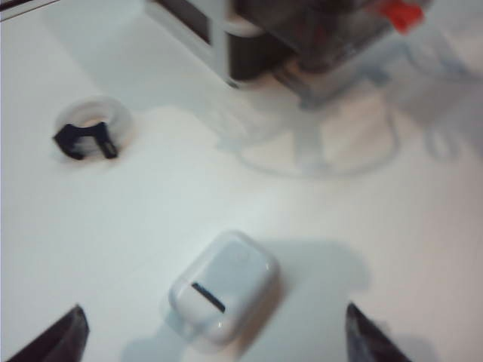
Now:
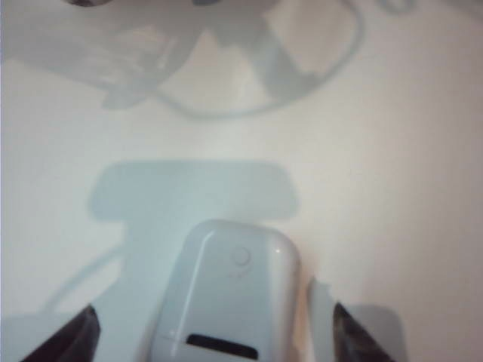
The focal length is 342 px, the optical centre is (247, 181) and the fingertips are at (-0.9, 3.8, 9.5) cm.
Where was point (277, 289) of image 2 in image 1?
[253, 281]
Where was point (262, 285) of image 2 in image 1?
[246, 276]
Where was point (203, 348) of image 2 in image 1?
[198, 292]
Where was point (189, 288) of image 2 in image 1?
[207, 259]
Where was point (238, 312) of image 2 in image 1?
[226, 283]
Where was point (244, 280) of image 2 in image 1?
[238, 268]
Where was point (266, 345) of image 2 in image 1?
[232, 307]
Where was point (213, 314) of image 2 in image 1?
[213, 278]
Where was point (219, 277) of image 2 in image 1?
[226, 261]
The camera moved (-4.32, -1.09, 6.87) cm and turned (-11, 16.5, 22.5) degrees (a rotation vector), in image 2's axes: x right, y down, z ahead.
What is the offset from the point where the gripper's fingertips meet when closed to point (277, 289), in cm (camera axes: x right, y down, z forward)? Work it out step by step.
In image 1: (253, 281)
Lens distortion: small
With the camera's turn undone = (253, 281) rotated by (11, -16.5, -22.5) degrees = (181, 225)
Parallax in x = 181 - 277 = -96 px
Pixels from centre = 181 - 247 = -66 px
Depth = (focal length * move right - pixels from centre * move ahead) / parallax = (342 * (-4.32) - (-66) * 6.87) / (-96) = (-1477.44 - (-453.42)) / (-96) = -1024.02 / (-96) = 10.7 cm
Right of the camera = (x - centre x) * depth / focal length = (277 - 247) * 10.7 / 342 = 0.9 cm
Down from the camera = (y - centre y) * depth / focal length = (289 - 181) * 10.7 / 342 = 3.4 cm
Offset = (right, down, depth) - fingertips = (0.9, 3.4, 10.7) - (-0.9, 3.8, 9.5) = (1.8, -0.4, 1.2) cm
Is that point where the fingertips would close? maybe
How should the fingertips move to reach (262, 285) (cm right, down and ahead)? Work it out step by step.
In image 1: (246, 276)
Lens distortion: small
With the camera's turn undone = (246, 276) rotated by (11, -16.5, -22.5) degrees = (173, 223)
Parallax in x = 173 - 262 = -89 px
Pixels from centre = 173 - 247 = -74 px
Depth = (focal length * move right - pixels from centre * move ahead) / parallax = (342 * (-4.32) - (-74) * 6.87) / (-89) = (-1477.44 - (-508.38)) / (-89) = -969.06 / (-89) = 10.9 cm
Right of the camera = (x - centre x) * depth / focal length = (262 - 247) * 10.9 / 342 = 0.5 cm
Down from the camera = (y - centre y) * depth / focal length = (285 - 181) * 10.9 / 342 = 3.3 cm
Offset = (right, down, depth) - fingertips = (0.5, 3.3, 10.9) - (-0.9, 3.8, 9.5) = (1.4, -0.5, 1.4) cm
Is that point where the fingertips would close? maybe
